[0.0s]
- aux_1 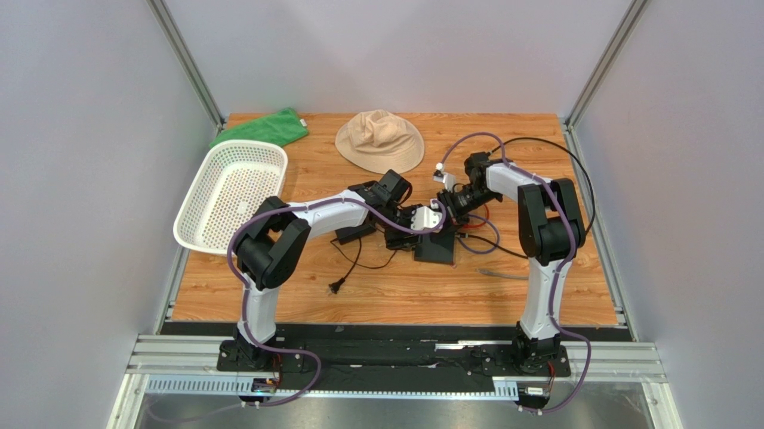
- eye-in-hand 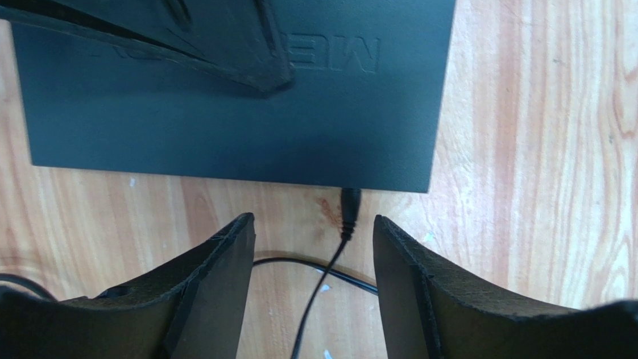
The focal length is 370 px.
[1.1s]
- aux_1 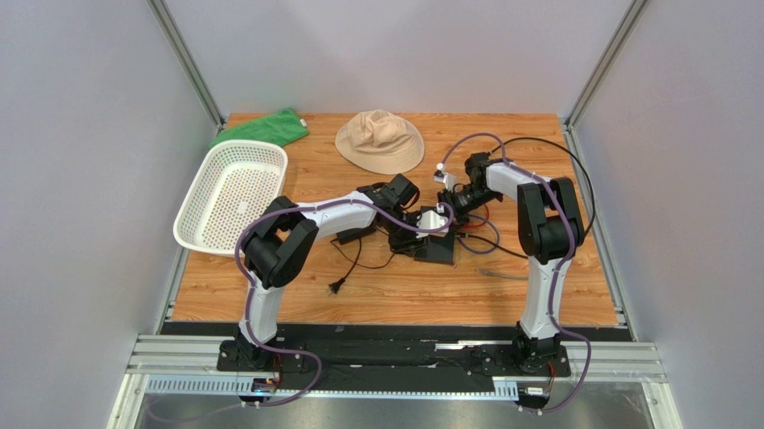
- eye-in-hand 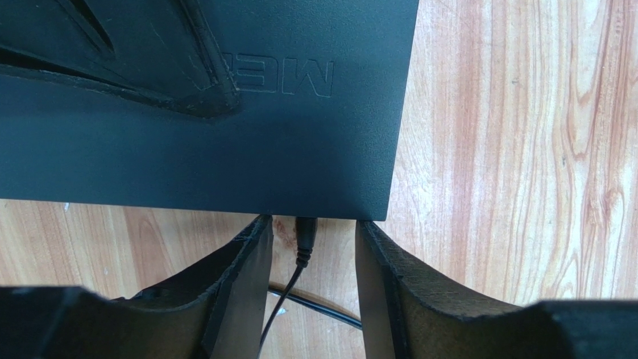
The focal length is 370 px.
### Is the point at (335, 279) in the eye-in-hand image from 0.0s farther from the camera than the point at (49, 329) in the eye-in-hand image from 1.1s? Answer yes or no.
Yes.

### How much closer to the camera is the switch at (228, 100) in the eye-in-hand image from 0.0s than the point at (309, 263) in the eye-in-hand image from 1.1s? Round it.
3 centimeters.

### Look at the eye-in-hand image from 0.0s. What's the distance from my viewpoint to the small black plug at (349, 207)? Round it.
Around 17 centimeters.

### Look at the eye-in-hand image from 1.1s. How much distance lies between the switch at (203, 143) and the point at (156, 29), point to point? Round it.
Around 4 centimeters.

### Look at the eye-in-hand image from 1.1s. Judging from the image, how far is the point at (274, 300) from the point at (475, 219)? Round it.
Around 10 centimeters.

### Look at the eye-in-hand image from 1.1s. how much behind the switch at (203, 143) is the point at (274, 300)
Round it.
Around 5 centimeters.

